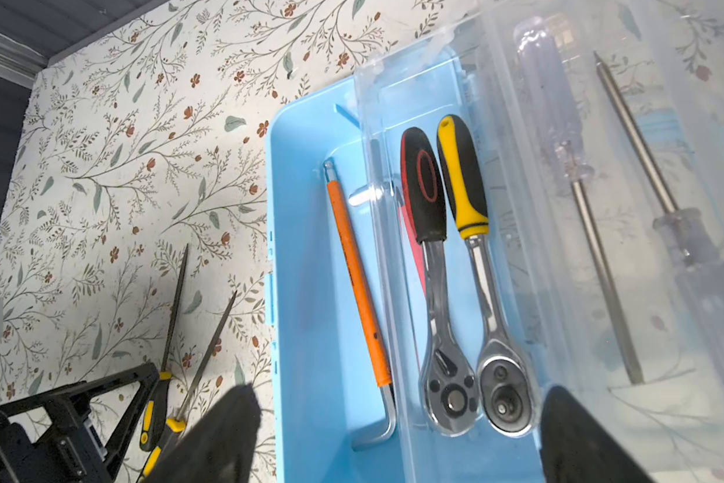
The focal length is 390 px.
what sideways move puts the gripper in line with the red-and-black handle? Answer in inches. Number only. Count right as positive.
+0.6
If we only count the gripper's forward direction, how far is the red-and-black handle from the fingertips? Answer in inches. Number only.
4.8
